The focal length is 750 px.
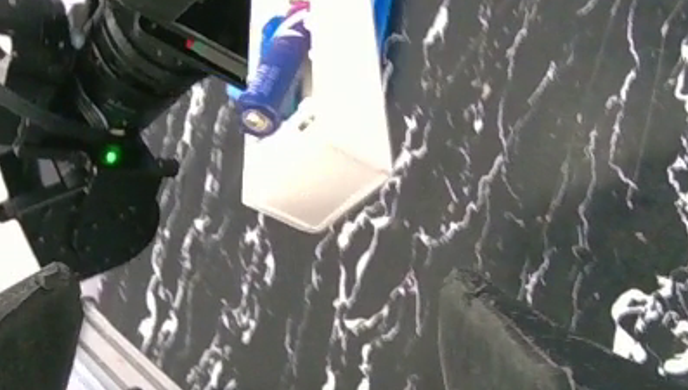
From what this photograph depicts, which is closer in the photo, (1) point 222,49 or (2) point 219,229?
(1) point 222,49

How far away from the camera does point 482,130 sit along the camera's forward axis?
18.94 inches

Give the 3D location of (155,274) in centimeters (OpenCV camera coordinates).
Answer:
(-18.8, 7.9, 73.4)

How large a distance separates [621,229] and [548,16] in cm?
13.9

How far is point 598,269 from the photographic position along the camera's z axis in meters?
0.411

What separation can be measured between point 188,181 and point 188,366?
17.6cm

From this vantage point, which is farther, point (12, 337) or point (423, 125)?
point (423, 125)

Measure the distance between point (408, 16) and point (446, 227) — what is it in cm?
16.1

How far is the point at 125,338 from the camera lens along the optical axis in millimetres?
756

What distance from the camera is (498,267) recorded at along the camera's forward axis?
45.6 cm

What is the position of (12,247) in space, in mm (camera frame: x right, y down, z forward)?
(-159, 25, 349)

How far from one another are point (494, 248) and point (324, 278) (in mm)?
148

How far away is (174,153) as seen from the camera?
748 mm

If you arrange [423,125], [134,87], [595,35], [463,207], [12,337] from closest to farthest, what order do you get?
[12,337] → [134,87] → [595,35] → [463,207] → [423,125]

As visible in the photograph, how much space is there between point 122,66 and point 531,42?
26.1 cm

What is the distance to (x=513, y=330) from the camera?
0.348 ft

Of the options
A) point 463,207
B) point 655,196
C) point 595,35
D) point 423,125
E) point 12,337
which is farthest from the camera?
point 423,125

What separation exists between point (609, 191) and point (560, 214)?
0.030 meters

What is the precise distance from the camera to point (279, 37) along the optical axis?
0.598 feet

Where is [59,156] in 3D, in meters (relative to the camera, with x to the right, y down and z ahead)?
(-0.133, -0.018, 0.342)

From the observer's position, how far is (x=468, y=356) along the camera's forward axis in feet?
0.410

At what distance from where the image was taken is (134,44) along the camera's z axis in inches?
11.65

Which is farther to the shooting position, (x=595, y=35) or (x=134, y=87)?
(x=595, y=35)
